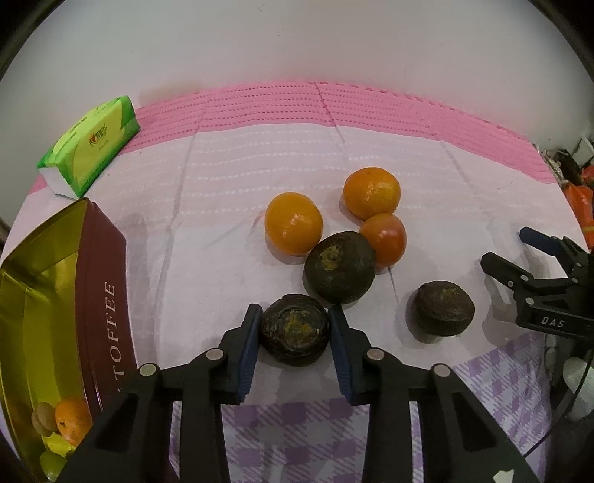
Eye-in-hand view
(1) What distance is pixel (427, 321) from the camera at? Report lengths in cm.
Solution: 10.7
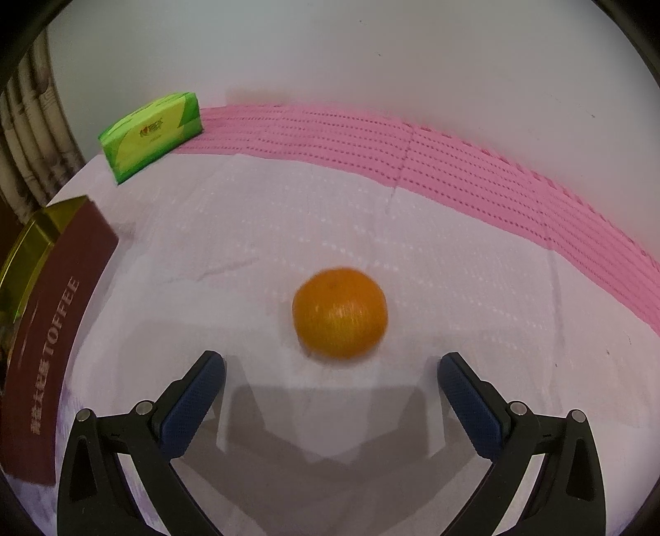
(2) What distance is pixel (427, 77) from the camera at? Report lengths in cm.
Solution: 20.3
